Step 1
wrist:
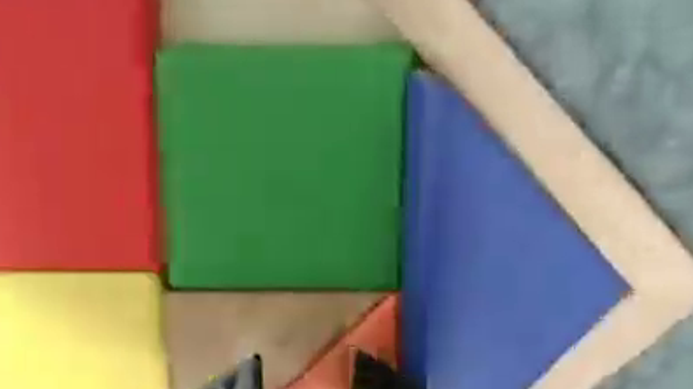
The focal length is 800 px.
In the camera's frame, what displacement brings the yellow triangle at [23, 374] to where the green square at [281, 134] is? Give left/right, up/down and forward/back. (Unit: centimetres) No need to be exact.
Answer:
right by 4 centimetres / up by 4 centimetres / back by 2 centimetres
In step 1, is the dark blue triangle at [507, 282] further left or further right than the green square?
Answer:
right
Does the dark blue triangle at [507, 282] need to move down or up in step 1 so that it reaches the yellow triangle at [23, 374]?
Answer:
down
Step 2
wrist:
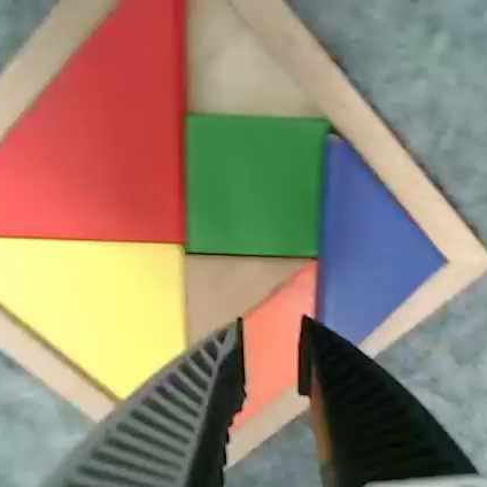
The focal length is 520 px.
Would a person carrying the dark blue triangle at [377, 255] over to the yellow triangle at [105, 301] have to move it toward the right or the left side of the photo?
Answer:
left
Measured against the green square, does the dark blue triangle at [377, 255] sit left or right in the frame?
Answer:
right
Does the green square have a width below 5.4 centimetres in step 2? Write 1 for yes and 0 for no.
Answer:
1
